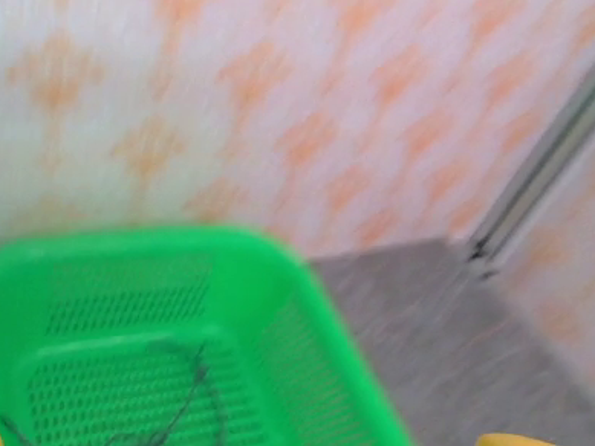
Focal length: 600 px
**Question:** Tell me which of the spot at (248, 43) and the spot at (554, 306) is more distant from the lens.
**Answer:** The spot at (554, 306)

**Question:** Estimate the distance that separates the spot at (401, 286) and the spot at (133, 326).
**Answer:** Around 30.7 cm

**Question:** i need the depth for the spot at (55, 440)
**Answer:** Around 40.4 cm

